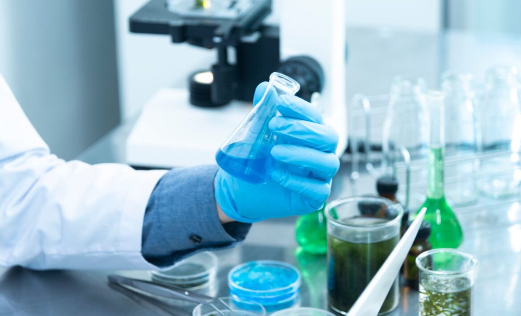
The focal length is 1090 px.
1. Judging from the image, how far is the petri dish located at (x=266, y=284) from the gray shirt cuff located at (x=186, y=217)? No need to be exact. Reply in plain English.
They're about 92 mm apart.
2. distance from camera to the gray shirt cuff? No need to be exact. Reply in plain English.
947 mm.
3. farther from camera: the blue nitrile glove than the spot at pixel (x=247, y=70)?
No
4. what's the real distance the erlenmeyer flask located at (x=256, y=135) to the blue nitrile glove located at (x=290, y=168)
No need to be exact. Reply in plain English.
approx 42 mm
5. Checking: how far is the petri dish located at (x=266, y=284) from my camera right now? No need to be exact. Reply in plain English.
921 mm from the camera.
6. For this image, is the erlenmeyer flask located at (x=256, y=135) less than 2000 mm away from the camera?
Yes
